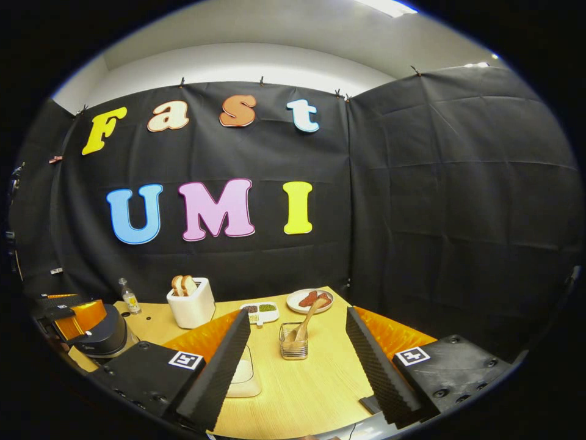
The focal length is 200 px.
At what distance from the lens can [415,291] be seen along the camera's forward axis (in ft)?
2.535

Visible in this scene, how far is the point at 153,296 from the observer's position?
2.390 feet

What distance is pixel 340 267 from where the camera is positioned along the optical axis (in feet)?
3.675

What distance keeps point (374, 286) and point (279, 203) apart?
76.2cm

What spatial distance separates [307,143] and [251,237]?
65.6 centimetres

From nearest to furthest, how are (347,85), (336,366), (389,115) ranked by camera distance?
(336,366)
(389,115)
(347,85)

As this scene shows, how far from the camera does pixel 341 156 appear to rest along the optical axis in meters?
1.112

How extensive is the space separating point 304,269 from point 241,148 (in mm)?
790

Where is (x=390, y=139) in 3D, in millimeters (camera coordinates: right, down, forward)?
(531, -505, 891)

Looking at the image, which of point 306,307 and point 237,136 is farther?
point 237,136

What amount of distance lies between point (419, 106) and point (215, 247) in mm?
1323

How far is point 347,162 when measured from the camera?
1129mm

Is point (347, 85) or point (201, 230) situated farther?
point (347, 85)

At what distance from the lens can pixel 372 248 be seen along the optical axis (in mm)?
1048

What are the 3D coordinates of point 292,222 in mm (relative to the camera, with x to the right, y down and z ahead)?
(-1, 16, 1003)

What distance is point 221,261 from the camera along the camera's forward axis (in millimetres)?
871

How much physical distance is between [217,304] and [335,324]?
0.520 metres

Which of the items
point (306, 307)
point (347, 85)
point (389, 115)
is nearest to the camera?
point (306, 307)

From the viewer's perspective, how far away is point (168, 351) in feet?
0.195

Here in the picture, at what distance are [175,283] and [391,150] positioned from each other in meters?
1.208

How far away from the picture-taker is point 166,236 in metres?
0.771

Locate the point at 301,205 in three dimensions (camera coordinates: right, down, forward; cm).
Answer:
(4.3, -8.5, 101.9)

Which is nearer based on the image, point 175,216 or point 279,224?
point 175,216
